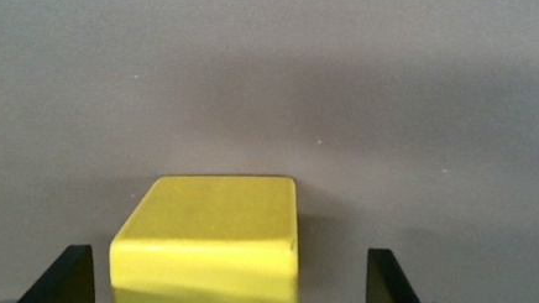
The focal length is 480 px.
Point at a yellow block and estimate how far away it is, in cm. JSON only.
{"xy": [204, 267], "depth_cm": 12.3}
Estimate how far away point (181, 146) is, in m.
0.17
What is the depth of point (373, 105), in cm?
16.3
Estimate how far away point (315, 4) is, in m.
0.16
